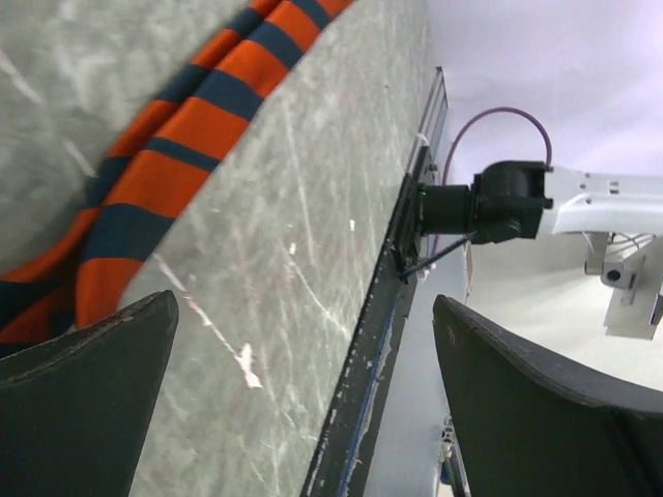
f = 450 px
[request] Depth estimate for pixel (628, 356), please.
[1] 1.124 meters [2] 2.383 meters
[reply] 1
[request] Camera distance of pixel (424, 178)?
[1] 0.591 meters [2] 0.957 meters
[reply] 1
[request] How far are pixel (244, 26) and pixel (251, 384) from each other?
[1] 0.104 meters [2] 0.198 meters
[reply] 2
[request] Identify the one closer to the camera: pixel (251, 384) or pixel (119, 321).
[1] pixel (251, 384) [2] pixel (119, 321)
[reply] 2
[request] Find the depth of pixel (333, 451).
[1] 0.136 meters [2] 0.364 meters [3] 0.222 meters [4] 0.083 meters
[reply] 2
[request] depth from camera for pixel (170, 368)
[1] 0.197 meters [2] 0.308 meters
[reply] 1
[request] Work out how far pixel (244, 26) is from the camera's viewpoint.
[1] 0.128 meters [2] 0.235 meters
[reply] 2
